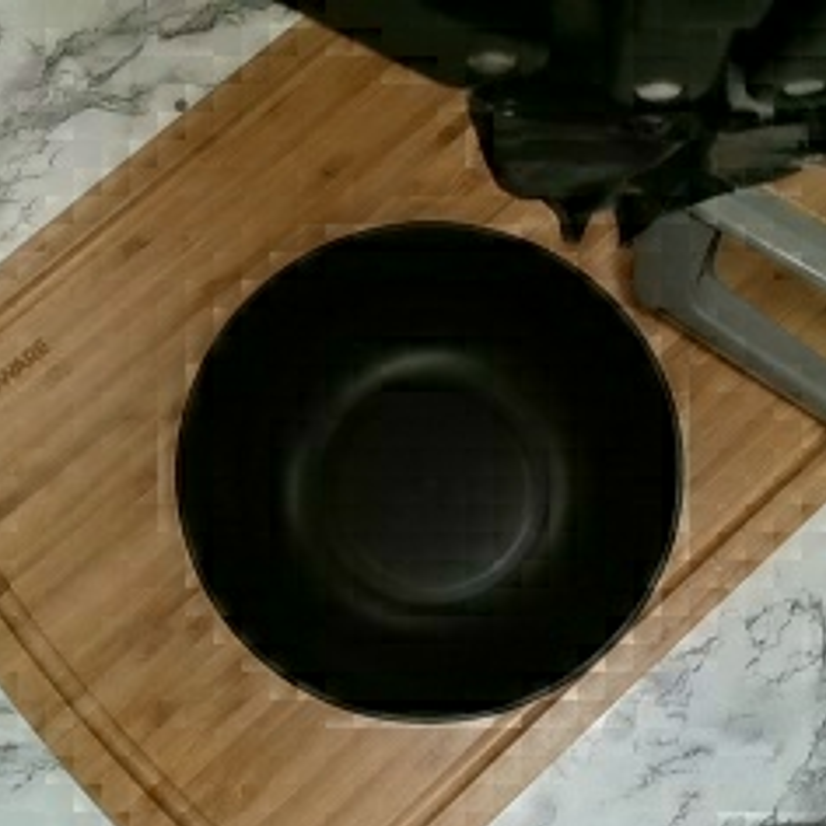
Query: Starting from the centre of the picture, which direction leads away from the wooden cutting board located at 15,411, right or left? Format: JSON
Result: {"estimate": "right"}
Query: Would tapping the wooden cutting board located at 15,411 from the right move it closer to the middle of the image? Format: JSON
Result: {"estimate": "no"}
